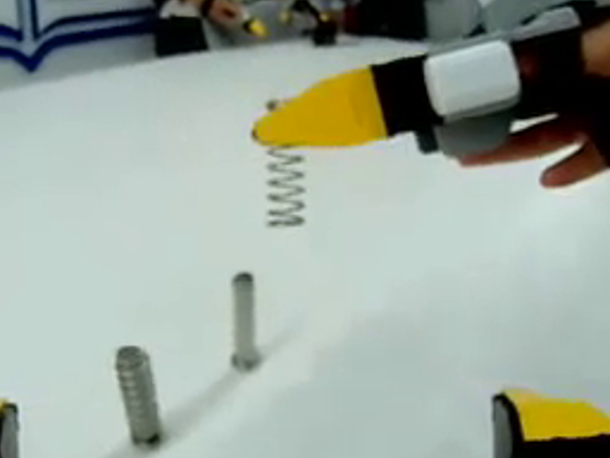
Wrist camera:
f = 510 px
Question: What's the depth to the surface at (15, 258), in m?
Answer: approximately 0.352 meters

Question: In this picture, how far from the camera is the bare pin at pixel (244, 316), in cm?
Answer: approximately 25.7 centimeters

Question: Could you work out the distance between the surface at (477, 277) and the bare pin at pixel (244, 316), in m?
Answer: approximately 0.191 meters

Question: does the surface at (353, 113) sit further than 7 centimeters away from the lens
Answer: yes

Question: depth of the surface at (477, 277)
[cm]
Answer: approximately 36.2 centimeters

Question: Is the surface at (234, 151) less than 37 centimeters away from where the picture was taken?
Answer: no

